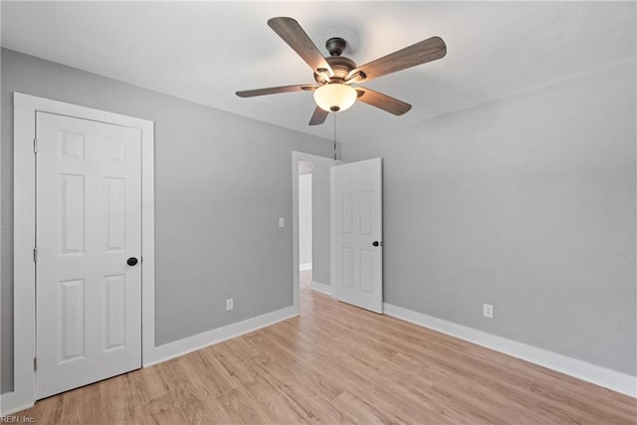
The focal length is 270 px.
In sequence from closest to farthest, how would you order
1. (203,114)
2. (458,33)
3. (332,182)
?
(458,33)
(203,114)
(332,182)

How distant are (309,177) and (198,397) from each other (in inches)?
207

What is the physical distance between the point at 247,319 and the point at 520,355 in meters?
2.64

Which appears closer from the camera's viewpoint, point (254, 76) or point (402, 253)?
point (254, 76)

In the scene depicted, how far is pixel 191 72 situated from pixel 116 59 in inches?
18.8

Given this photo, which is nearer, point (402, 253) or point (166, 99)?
point (166, 99)

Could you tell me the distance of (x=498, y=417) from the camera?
1743 mm

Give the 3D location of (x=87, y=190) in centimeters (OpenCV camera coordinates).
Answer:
(-174, -16, 204)

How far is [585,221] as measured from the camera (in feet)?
7.04

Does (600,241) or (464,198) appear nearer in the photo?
(600,241)

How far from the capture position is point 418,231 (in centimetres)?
320

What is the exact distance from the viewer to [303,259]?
21.5 feet

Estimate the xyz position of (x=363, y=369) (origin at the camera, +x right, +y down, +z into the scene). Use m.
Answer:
(0.38, 1.31, 2.26)

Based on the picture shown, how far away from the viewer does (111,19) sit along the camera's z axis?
5.01ft

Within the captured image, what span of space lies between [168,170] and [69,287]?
1.14 m

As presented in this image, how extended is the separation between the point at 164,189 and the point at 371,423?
241cm

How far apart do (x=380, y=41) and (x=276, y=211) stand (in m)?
2.08

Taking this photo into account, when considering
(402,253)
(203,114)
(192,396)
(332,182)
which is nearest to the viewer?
(192,396)

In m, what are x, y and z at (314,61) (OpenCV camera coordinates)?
(-0.02, -0.78, 1.40)

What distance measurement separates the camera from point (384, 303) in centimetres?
349

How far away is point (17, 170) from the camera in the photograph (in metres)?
1.79

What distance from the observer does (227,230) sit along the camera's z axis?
2.84 metres

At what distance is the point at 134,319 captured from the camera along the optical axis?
226 cm
